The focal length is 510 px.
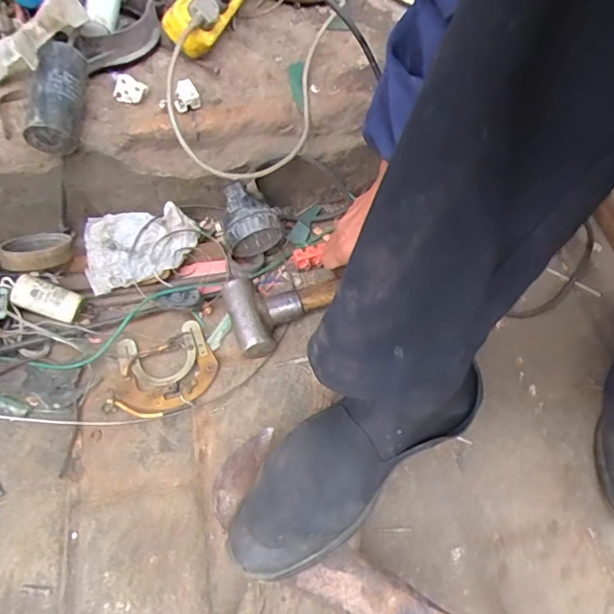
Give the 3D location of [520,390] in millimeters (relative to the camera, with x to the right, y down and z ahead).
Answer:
(250, 97, 593)

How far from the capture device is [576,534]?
518 mm

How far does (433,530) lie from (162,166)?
49.7 cm

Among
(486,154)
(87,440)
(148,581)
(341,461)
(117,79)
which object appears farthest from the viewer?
(117,79)

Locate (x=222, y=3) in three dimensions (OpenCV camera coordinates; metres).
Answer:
(-0.101, -0.363, 0.605)

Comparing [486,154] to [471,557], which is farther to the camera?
[471,557]

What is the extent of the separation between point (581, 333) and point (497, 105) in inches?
20.83

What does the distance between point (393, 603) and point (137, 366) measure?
349 mm

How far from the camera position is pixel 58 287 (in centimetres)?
57.3

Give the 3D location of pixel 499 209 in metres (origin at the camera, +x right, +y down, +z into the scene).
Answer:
(0.093, -0.047, 0.244)

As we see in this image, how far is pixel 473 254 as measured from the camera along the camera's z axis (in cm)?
25.7

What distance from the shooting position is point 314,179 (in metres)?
0.67

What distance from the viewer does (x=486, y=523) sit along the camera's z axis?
510 mm

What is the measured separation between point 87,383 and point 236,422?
0.17 m

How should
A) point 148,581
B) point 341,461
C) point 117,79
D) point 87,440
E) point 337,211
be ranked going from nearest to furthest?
point 341,461 < point 148,581 < point 87,440 < point 117,79 < point 337,211

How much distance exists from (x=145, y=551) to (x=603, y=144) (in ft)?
1.59

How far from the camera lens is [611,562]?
1.617ft

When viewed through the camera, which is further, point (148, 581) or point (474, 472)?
point (474, 472)

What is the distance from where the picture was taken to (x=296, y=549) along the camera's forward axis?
0.38 meters

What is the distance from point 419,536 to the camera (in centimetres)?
49.5

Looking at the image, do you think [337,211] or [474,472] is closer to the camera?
[474,472]

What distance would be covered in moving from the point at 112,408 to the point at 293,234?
1.014 feet

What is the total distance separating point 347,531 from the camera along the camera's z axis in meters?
0.40
